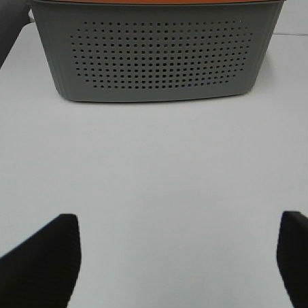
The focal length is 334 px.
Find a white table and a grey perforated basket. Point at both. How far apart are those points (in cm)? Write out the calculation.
White table: at (179, 177), depth ≈ 45.3 cm
Grey perforated basket: at (155, 61), depth ≈ 47.9 cm
Gap in the image plane ≈ 16.6 cm
Depth gap = 47.9 − 45.3 = 2.6 cm
Straight-line distance = √(gap in the image plane² + depth gap²) = √(16.6² + 2.6²) = 16.8 cm
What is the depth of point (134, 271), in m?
0.365
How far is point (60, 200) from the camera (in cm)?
41.7
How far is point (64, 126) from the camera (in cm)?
50.2
